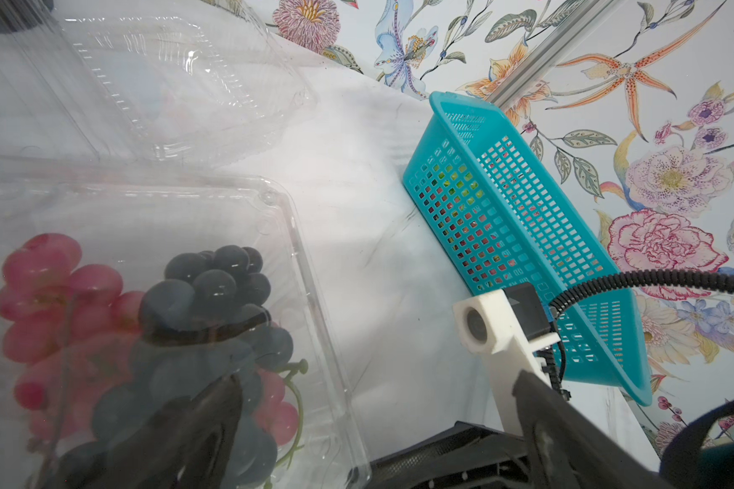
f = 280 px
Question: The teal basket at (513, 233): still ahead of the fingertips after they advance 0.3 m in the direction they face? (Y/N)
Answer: N

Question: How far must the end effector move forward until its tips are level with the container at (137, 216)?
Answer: 0.098 m

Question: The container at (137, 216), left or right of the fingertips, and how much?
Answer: 0.151 m to the left

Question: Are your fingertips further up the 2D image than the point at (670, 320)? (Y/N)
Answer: N

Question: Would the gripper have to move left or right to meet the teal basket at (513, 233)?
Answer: right

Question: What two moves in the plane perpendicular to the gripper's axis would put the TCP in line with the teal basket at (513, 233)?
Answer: 0.131 m to the right, 0.040 m down

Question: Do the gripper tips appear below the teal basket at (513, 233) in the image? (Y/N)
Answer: Y

